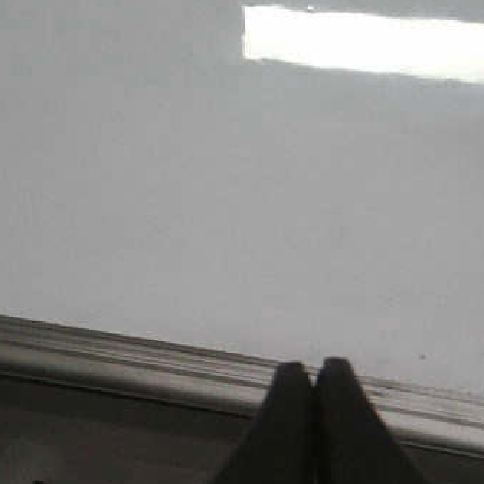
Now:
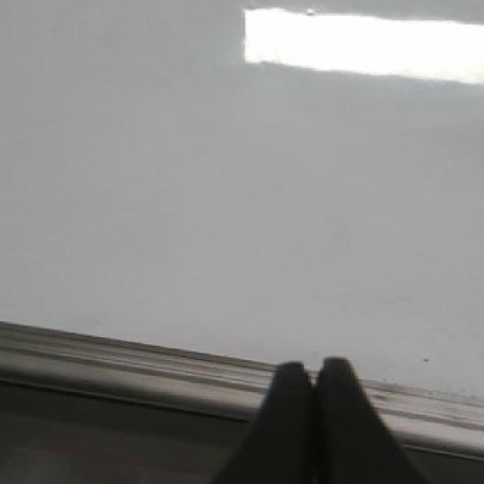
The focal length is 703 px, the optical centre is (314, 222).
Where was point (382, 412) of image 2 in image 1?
[379, 409]
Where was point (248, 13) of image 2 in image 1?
[248, 10]
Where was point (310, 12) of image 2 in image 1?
[310, 9]
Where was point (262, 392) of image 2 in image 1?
[260, 389]
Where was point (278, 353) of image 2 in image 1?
[274, 348]
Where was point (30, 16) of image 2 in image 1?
[29, 7]
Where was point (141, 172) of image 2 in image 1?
[140, 165]
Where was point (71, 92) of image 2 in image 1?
[69, 85]
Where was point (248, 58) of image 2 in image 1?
[248, 54]
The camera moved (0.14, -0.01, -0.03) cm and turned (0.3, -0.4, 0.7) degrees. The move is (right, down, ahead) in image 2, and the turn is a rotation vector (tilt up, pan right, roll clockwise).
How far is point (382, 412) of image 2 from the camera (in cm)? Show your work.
Same point in image 1: (379, 409)
Lens distortion: small
Without the rotation = (379, 409) rotated by (-0.3, 0.4, -0.7) degrees = (386, 412)
Shift in x = 386 - 382 = 4 px, too small to triangulate
Estimated depth ≈ 26.7 cm
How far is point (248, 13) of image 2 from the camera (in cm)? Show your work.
Same point in image 1: (248, 10)
Lens distortion: small
Without the rotation = (248, 10) rotated by (-0.3, 0.4, -0.7) degrees = (250, 15)
Shift in x = 250 - 248 = 2 px, too small to triangulate
Estimated depth ≈ 31.5 cm
